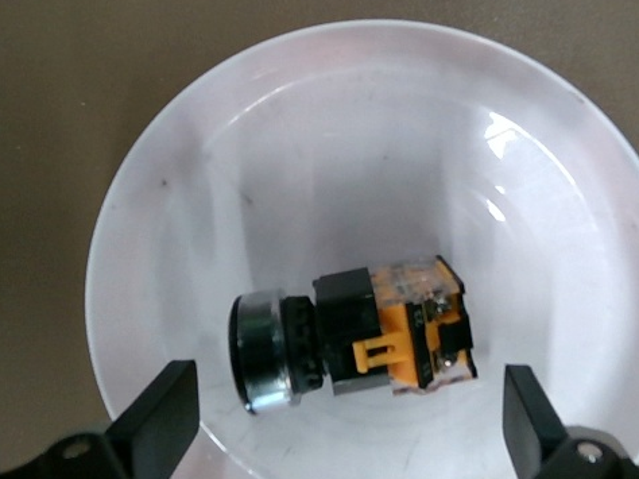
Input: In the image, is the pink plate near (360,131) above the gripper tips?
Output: Yes
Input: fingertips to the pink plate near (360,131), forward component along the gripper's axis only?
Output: About 0.013 meters
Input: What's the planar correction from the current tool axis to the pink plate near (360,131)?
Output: Right 0.001 meters, up 0.077 meters
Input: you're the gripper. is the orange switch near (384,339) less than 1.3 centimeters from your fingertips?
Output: No
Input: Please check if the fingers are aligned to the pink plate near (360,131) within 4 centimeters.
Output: No
